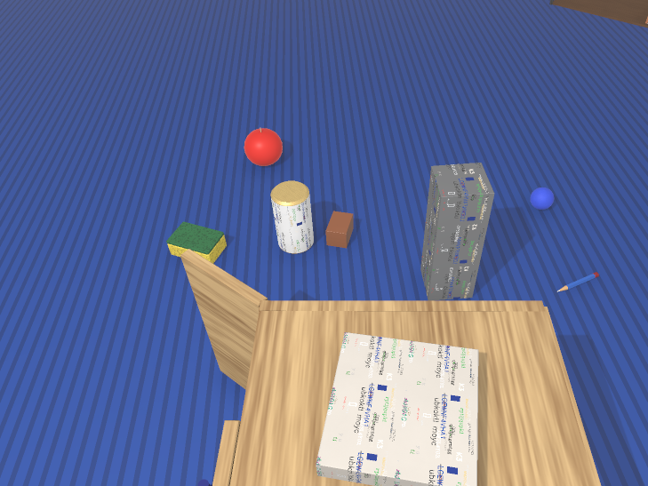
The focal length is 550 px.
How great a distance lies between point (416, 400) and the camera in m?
0.471

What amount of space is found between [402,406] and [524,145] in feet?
2.934

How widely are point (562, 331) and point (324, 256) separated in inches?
16.35

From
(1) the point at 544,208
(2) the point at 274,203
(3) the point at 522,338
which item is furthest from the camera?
(1) the point at 544,208

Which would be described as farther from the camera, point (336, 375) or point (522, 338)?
point (522, 338)

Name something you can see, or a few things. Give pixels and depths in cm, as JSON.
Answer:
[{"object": "pencil", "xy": [580, 282], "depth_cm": 90.2}, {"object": "ball", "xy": [541, 198], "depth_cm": 101.7}, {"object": "box", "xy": [455, 229], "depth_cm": 78.9}]

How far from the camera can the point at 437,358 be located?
19.69 inches

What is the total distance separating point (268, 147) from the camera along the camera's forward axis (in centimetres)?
114.2

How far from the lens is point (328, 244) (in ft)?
3.301

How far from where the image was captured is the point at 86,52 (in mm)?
1640

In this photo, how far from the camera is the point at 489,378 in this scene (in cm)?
50.8

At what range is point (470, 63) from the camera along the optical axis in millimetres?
1475

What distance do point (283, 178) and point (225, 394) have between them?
20.17 inches

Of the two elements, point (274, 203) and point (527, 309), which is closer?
point (527, 309)

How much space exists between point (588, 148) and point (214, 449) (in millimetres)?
971

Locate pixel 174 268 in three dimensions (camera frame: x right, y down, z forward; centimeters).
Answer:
(-26.8, 4.6, 98.8)

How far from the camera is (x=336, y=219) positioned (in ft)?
3.293

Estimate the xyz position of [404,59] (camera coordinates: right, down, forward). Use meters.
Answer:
(0.224, -0.508, 1.512)
